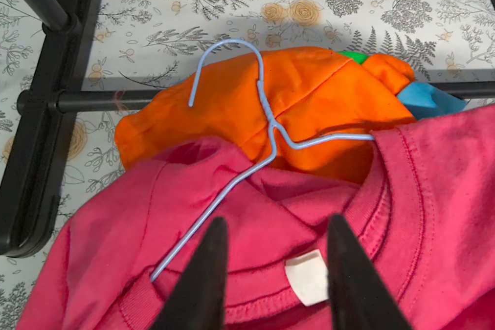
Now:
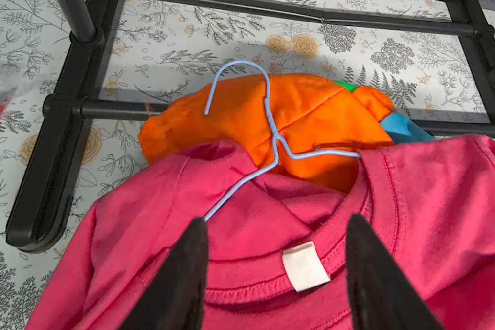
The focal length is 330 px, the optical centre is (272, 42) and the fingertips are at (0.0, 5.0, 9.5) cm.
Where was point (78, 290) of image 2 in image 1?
[56, 318]
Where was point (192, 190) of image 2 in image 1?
[172, 200]
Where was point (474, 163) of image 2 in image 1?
out of view
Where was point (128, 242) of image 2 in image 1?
[100, 267]
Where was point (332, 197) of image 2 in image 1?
[341, 192]
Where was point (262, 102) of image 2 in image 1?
[255, 85]
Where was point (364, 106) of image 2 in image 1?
[377, 78]
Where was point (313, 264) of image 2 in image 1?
[322, 274]
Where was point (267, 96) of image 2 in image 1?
[261, 78]
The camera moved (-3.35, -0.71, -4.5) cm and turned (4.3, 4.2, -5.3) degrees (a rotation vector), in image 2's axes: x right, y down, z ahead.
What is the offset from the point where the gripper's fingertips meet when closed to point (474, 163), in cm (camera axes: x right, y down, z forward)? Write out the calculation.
Match in image 1: out of view, so can't triangulate
Depth by eye ≈ 27.8 cm
Right of the camera ≈ 17.0 cm
Down from the camera ≈ 9.6 cm
Offset = (right, down, depth) - fingertips = (17.0, 9.6, 27.8) - (0.0, 5.0, 9.5) = (17.0, 4.6, 18.3) cm
Is that point where the fingertips would close? no
